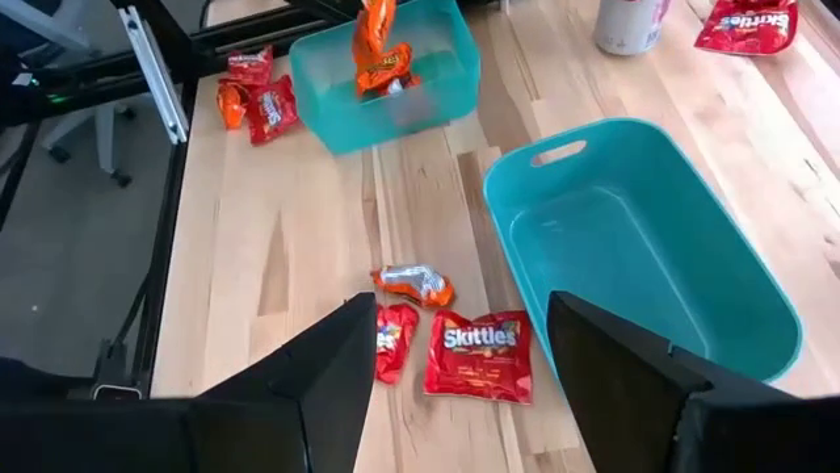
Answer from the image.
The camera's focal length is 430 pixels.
- How far forward of the tool tip is the big teal bin located at (630, 250), along the tool axis (centimetres)?
- 23.7 cm.
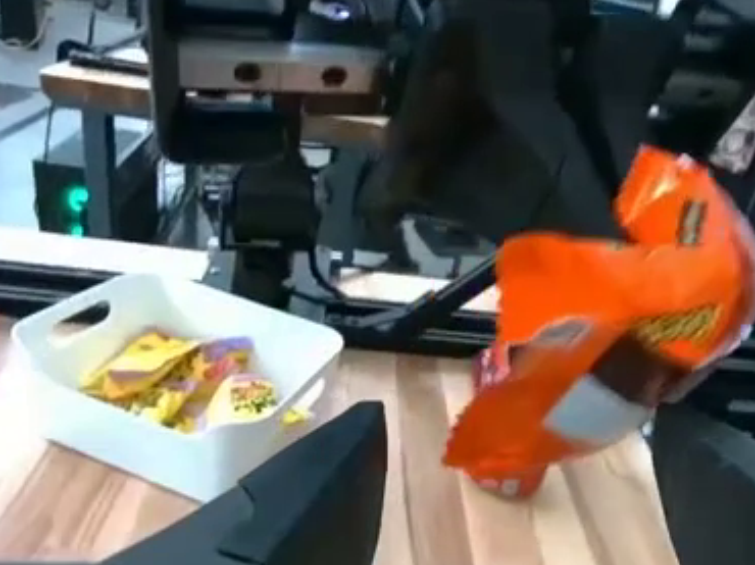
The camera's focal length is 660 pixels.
- How far forward of the tool tip is the packet located at (615, 327), along the tool axis (centimetres)?
- 1.0 cm.
